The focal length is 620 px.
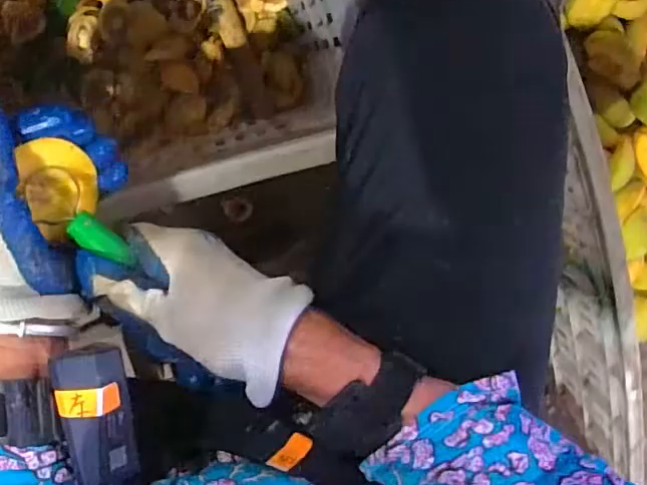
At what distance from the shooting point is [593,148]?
422mm

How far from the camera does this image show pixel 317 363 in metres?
0.289

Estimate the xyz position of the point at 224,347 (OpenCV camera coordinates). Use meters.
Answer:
(-0.046, 0.050, 0.286)

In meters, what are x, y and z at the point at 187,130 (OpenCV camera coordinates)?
(-0.117, -0.100, 0.531)

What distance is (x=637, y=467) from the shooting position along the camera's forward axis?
20.77 inches

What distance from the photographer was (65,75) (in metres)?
0.509

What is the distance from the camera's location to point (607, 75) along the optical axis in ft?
1.751

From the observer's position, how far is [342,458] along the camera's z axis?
0.316 meters

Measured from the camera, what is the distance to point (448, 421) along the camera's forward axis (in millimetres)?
291

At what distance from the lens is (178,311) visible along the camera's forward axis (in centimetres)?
29.0

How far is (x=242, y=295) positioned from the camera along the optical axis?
0.975ft
